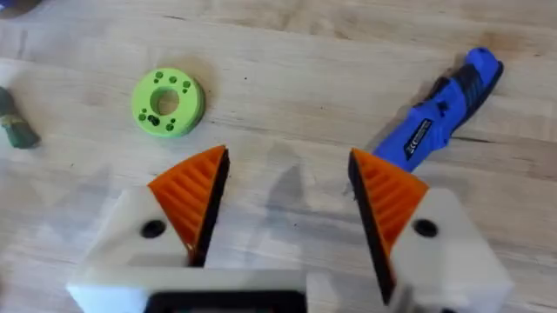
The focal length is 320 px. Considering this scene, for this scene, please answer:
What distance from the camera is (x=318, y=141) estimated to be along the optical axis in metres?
0.393

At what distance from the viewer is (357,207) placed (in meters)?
0.380

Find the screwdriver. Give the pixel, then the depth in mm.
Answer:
(439,117), 344 mm

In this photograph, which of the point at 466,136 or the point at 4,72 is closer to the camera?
the point at 466,136

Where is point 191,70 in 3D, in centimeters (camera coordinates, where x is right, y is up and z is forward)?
(-11.9, 10.7, 41.8)

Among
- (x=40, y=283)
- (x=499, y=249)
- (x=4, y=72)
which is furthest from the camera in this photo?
(x=4, y=72)

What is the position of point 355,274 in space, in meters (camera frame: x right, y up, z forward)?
(0.085, -0.143, 0.372)

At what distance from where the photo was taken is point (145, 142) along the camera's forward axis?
0.412 meters

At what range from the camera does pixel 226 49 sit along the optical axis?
16.43 inches

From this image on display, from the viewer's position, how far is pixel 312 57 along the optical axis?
406 millimetres

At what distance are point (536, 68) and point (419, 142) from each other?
0.184 m

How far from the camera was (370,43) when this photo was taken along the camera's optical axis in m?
0.401

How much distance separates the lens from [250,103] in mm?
406

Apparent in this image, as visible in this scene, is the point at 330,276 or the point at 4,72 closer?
the point at 330,276

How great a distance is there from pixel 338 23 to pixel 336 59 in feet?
0.156

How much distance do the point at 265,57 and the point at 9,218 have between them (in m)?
0.396

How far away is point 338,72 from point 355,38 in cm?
4.9

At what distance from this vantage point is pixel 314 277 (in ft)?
1.234
